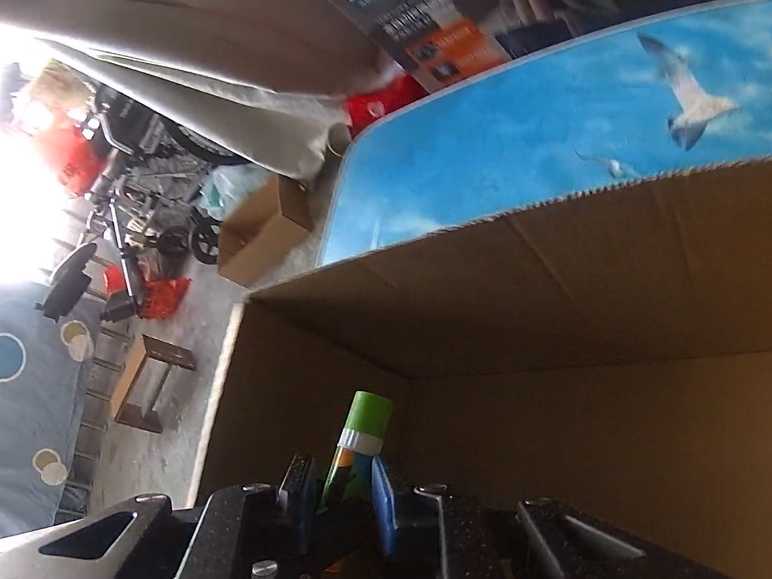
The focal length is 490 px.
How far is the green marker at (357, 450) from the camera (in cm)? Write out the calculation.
Physical size ≈ 3.2 cm
Edges: (344, 498), (373, 393)
Size in the image = sqrt((373 - 344)^2 + (498 - 393)^2) = 109 px
Distance from the camera = focal length * physical size / size in the image = 490 * 3.2 / 109 = 14.4 cm
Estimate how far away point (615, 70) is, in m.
0.23
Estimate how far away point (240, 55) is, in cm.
97.0
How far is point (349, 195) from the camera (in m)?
0.39
